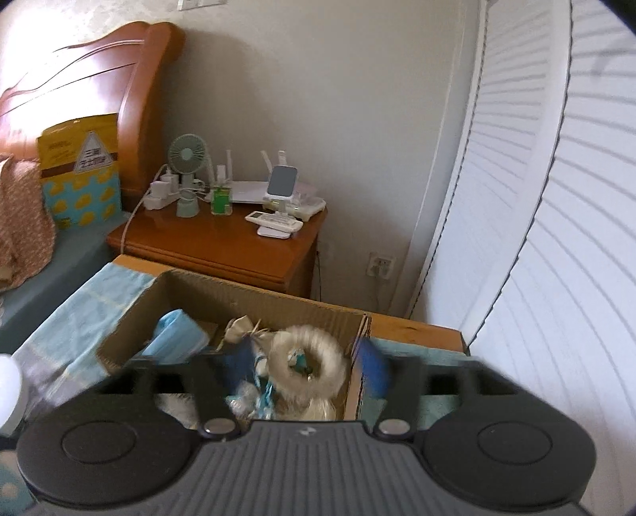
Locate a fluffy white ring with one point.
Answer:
(306,367)

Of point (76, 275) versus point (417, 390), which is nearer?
point (417, 390)

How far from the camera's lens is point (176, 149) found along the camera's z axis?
64.3 cm

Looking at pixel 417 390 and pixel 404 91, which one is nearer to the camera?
pixel 417 390

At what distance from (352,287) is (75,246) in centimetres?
87.0

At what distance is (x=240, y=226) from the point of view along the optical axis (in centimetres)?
68.9

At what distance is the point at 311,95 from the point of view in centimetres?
71.9

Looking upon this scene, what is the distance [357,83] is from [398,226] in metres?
0.44

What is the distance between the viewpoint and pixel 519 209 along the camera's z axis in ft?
0.92

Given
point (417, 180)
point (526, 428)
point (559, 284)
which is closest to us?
point (526, 428)

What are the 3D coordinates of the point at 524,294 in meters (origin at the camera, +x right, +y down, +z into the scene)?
(0.231, 0.024, 0.257)

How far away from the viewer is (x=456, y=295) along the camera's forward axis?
1.839 feet

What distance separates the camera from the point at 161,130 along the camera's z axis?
74.5 centimetres

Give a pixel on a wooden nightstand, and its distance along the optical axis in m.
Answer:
(223,246), 0.610 m

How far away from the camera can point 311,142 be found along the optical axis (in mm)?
791

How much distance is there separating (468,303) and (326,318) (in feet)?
1.07

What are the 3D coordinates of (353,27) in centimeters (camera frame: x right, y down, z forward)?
(11.9, -65.8, 58.9)

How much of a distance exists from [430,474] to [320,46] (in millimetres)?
883

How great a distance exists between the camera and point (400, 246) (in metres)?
0.90
